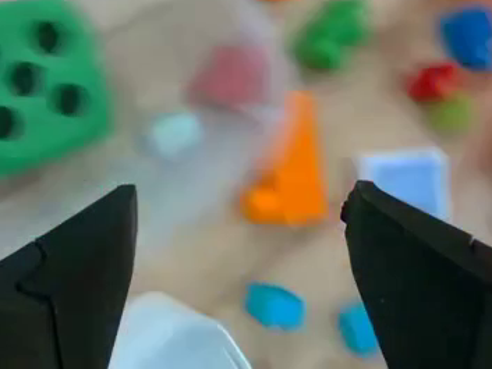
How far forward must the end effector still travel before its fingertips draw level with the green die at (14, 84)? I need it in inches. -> 4.4 in
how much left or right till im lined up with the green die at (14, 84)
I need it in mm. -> left: 98 mm
